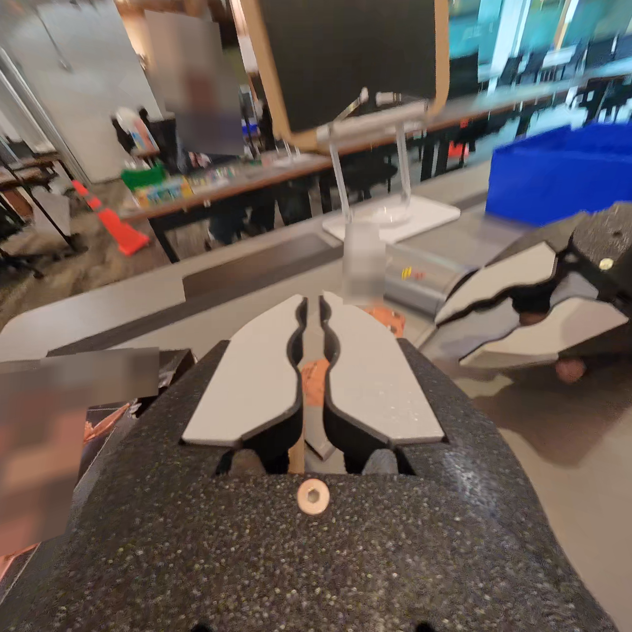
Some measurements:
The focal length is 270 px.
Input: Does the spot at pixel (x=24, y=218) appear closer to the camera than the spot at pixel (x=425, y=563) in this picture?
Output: no
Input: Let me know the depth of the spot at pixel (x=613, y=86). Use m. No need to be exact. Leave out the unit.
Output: 2.82
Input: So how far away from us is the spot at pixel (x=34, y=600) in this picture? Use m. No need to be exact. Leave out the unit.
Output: 0.11
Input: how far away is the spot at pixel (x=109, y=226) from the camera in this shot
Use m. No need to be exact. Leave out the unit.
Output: 2.66
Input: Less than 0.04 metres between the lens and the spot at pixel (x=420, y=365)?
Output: no
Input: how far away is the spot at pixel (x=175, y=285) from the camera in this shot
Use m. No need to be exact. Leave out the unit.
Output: 0.44
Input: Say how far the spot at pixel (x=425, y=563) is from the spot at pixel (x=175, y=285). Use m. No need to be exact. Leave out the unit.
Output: 0.48
